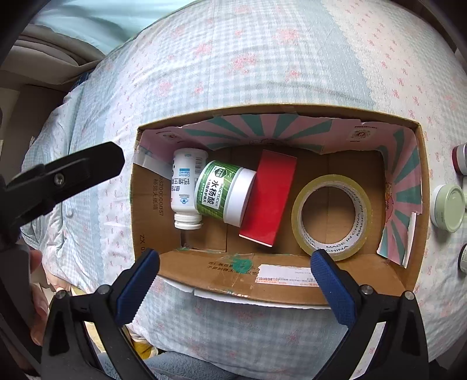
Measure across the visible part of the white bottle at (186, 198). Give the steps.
Physical size ≈ 10.7 cm
Edge pixels: (184, 230), (191, 148)
Size in the image = √((191 - 184)² + (230 - 148)²) = 82 px
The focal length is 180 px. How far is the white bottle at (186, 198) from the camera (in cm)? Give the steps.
Distance = focal length · physical size / size in the image = 180 · 10.7 / 82 = 23.5 cm
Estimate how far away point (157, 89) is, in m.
0.301
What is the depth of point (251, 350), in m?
0.228
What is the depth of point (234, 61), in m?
0.241
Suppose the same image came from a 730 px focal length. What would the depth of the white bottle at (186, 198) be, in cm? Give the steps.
Distance = focal length · physical size / size in the image = 730 · 10.7 / 82 = 95.3 cm
